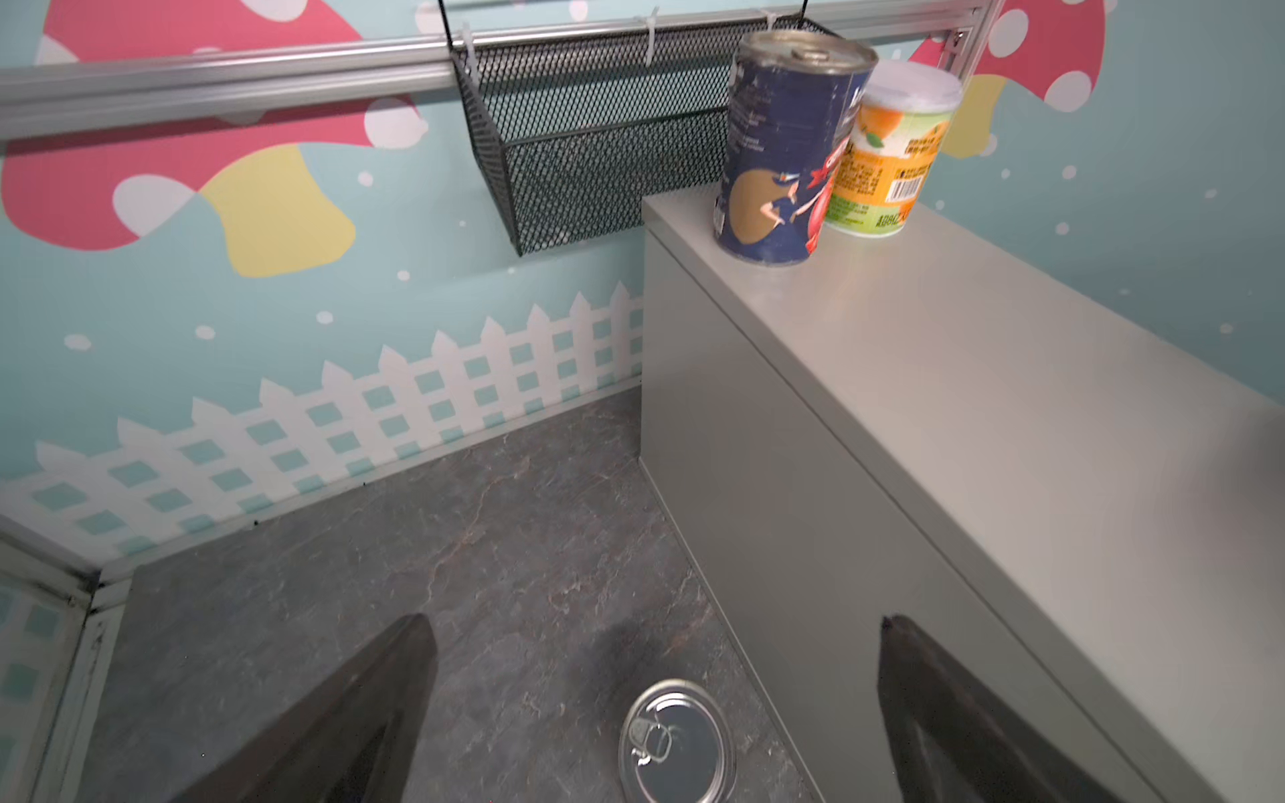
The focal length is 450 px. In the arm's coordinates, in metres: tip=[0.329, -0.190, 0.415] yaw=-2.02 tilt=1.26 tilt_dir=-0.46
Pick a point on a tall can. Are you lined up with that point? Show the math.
Tall can: pixel (800, 73)
Where the gripper would land if it went straight down: (642, 715)
Offset right in the picture ≈ 0.077 m
Offset up in the picture ≈ 0.234 m
Picture right, in the arm's axes = (cos(yaw), sin(yaw)) = (cos(-2.02), sin(-2.02)) = (-0.434, -0.901)
Picture up, in the arm's axes = (-sin(yaw), cos(yaw)) = (0.901, -0.434)
Move = offset right · picture right + offset up · picture up = 0.077 · (-0.434, -0.901) + 0.234 · (0.901, -0.434) = (0.177, -0.171) m
Target = tip + move = (0.329, -0.190) + (0.177, -0.171) = (0.506, -0.361) m
Distance to move = √(0.177² + (-0.171)²) = 0.246 m
Lined up (within 0.02 m)? 0.246 ≥ 0.02, so no
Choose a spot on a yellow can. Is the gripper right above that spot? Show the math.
Yellow can: pixel (912, 96)
Where the gripper would land if it went straight down: (642, 715)
Offset right in the picture ≈ 0.162 m
Offset up in the picture ≈ 0.277 m
Picture right, in the arm's axes = (cos(yaw), sin(yaw)) = (cos(-2.02), sin(-2.02)) = (-0.434, -0.901)
Picture up, in the arm's axes = (-sin(yaw), cos(yaw)) = (0.901, -0.434)
Move = offset right · picture right + offset up · picture up = 0.162 · (-0.434, -0.901) + 0.277 · (0.901, -0.434) = (0.179, -0.266) m
Target = tip + move = (0.329, -0.190) + (0.179, -0.266) = (0.508, -0.456) m
Distance to move = √(0.179² + (-0.266)²) = 0.321 m
Lined up (within 0.02 m)? 0.321 ≥ 0.02, so no
